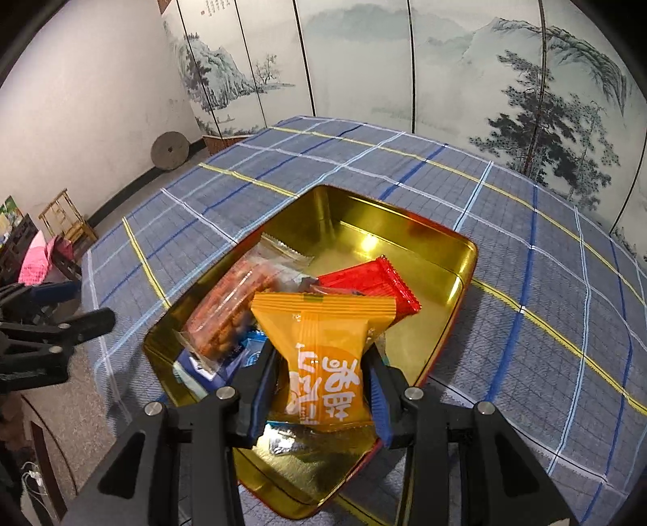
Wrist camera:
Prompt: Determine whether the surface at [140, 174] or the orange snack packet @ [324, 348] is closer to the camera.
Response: the orange snack packet @ [324, 348]

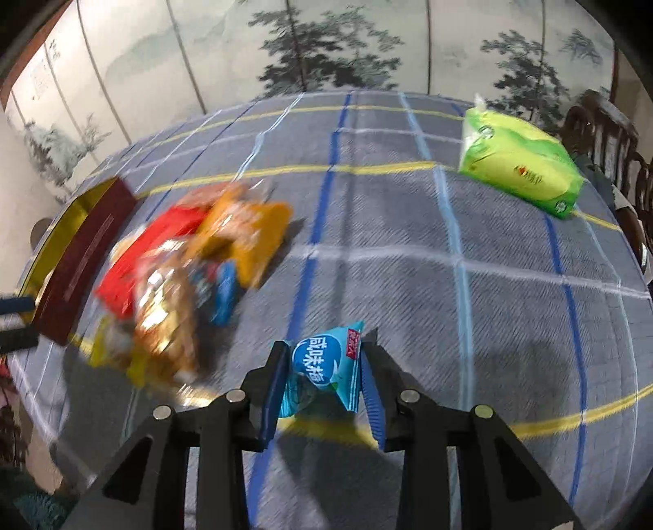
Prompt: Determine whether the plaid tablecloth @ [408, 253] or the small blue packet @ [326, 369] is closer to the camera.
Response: the small blue packet

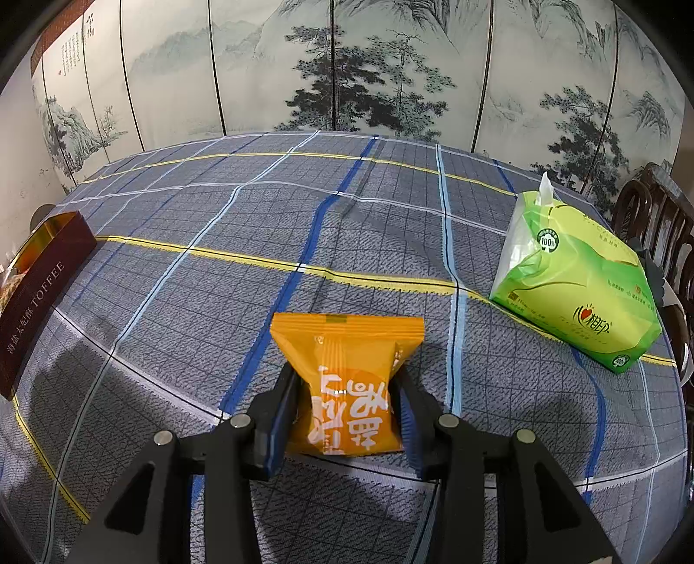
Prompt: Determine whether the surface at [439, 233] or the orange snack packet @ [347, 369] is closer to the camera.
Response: the orange snack packet @ [347, 369]

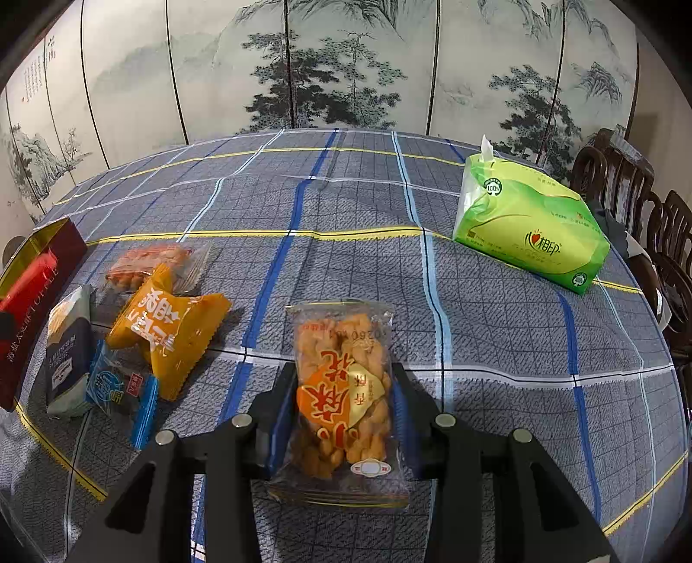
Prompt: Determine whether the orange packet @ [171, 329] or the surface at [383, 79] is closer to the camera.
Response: the orange packet @ [171, 329]

